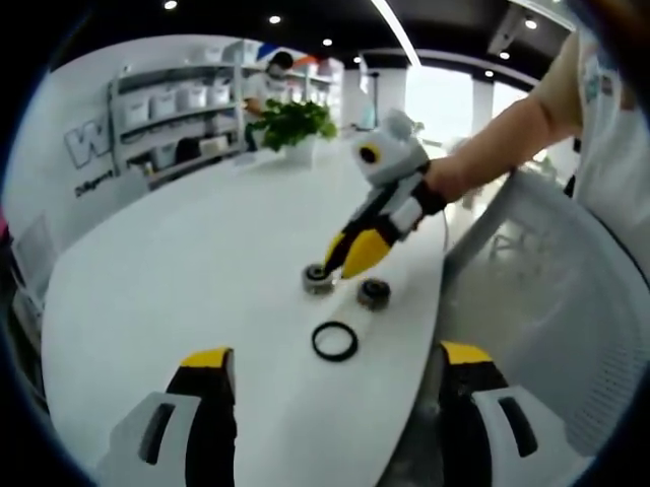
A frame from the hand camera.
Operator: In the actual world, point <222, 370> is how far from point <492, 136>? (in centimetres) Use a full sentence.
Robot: The Euclidean distance from point <222, 370> to point <492, 136> measures 33.6 centimetres.
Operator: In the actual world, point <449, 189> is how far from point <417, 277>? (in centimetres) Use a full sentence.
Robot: The Euclidean distance from point <449, 189> to point <417, 277> measures 13.0 centimetres.
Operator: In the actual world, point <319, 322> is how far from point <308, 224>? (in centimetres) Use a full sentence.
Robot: The Euclidean distance from point <319, 322> to point <308, 224> measures 22.6 centimetres.
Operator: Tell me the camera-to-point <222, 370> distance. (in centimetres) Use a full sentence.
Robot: The distance from the camera to point <222, 370> is 7.7 centimetres.
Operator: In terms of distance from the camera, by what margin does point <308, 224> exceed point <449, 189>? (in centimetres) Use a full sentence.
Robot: From the camera, point <308, 224> is more distant than point <449, 189> by 18.5 centimetres.
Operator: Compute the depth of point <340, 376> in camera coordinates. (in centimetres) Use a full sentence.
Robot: The distance between the lens and point <340, 376> is 17.8 centimetres.
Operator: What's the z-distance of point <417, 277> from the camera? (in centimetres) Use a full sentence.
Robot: From the lens, point <417, 277> is about 28.9 centimetres away.
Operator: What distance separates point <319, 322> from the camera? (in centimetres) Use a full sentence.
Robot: From the lens, point <319, 322> is about 23.2 centimetres away.
